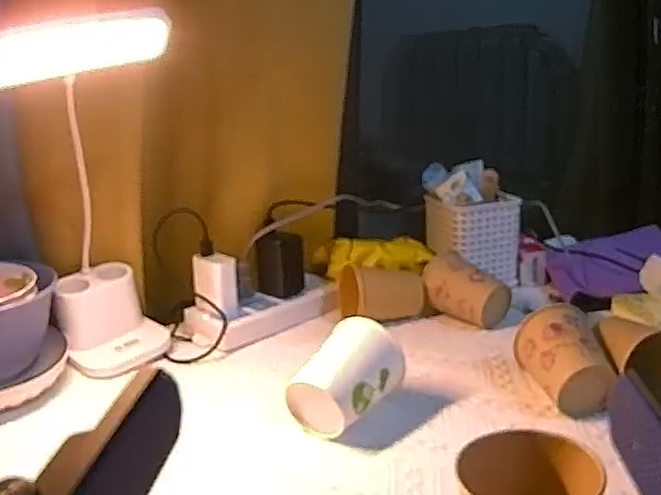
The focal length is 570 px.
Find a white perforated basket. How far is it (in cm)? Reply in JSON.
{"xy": [484, 231], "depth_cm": 70.7}
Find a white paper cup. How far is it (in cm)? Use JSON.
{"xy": [355, 369], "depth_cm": 41.6}
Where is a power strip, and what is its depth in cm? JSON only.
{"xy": [262, 315], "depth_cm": 58.6}
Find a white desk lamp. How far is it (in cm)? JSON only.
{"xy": [97, 310], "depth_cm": 49.9}
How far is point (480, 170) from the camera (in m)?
0.73
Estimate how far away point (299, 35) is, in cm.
59.3
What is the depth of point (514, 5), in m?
1.10
